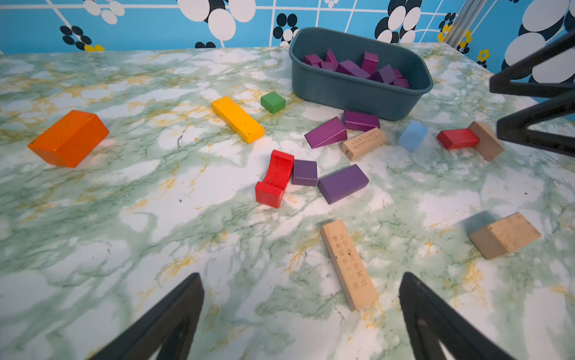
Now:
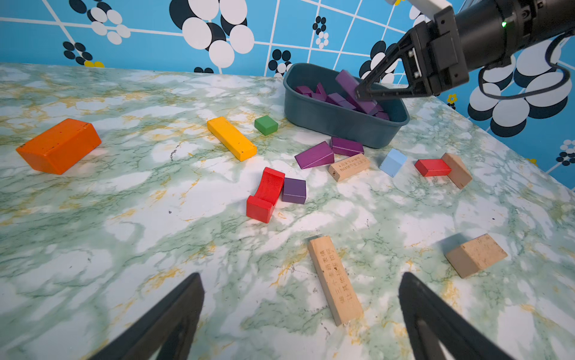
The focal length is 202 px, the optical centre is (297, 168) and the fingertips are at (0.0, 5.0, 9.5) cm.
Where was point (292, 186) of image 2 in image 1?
[302, 169]
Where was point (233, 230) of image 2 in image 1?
[243, 217]
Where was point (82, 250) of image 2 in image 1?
[101, 241]
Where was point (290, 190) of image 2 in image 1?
[300, 172]
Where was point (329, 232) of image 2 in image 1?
[342, 214]
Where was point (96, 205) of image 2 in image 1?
[110, 196]
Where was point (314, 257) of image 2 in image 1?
[327, 242]
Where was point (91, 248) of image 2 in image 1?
[109, 239]
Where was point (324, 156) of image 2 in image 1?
[336, 133]
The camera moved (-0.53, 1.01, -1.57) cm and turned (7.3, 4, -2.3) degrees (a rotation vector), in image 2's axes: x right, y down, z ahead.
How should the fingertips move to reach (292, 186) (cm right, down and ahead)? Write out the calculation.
Same point in image 1: (302, 169)
Lens distortion: small
Without the rotation = (302, 169) rotated by (-7.3, -4, 2.3) degrees = (287, 195)
Parallax in y = 195 - 186 = 9 px, too small to triangulate
Depth by eye: about 27.1 cm
Right of the camera: about -0.5 cm
Down from the camera: about 2.3 cm
Offset = (right, down, depth) - fingertips = (-0.5, 2.3, 27.1) - (0.0, 5.0, 9.5) = (-0.5, -2.7, 17.6) cm
Between the fingers? no
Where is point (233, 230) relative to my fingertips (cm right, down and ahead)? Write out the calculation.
Same point in image 1: (243, 217)
Lens distortion: small
Without the rotation = (243, 217) rotated by (-7.3, -4, 2.3) degrees = (222, 244)
Parallax in y = 244 - 230 = 14 px
Pixels from centre = 244 - 168 = 76 px
Depth = (focal length * move down - pixels from centre * move ahead) / parallax = (202 * 1.01 - 76 * (-1.57)) / 14 = (204.02 - (-119.32)) / 14 = 323.34 / 14 = 23.1 cm
Right of the camera: about -7.3 cm
Down from the camera: about 6.7 cm
Offset = (right, down, depth) - fingertips = (-7.3, 6.7, 23.1) - (0.0, 5.0, 9.5) = (-7.3, 1.7, 13.6) cm
Between the fingers? no
